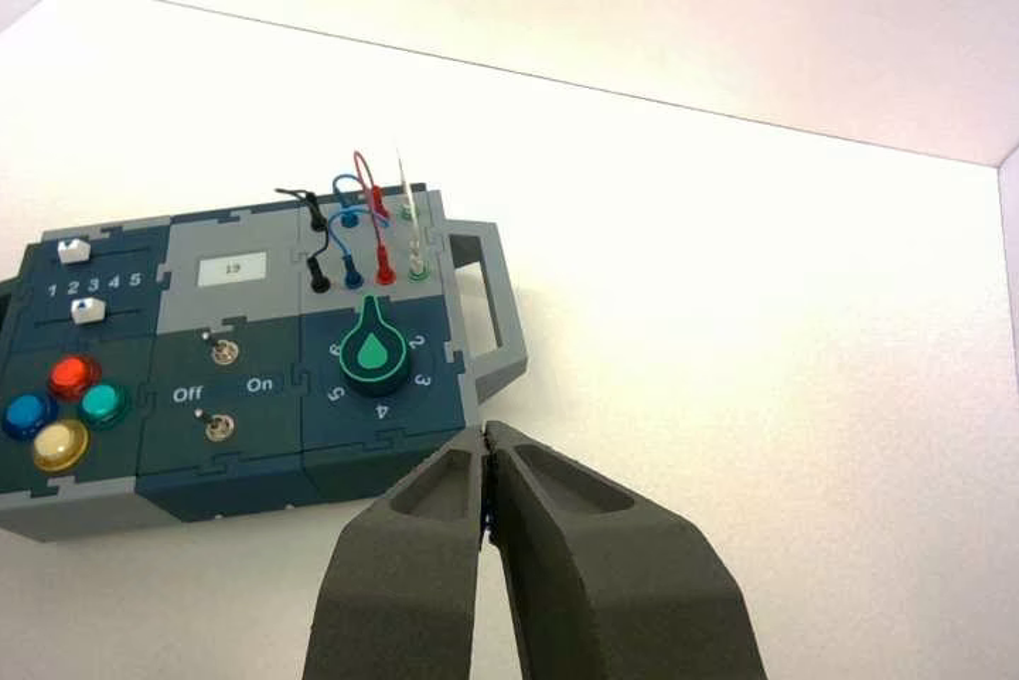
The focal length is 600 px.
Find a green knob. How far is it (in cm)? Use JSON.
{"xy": [374, 359], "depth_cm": 36.7}
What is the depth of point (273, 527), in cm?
41.0
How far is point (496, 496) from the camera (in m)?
0.12
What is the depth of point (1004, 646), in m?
0.37
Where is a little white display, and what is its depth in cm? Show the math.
Location: (231, 268)
Edge pixels: (198, 273), (266, 264)
Size in the image = sqrt((266 - 198)^2 + (273 - 264)^2) = 69 px
True size: about 4.9 cm
Distance from the camera = focal length * true size / size in the image = 600 * 4.9 / 69 = 42.6 cm
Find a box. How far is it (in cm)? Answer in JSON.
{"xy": [67, 517], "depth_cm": 37.5}
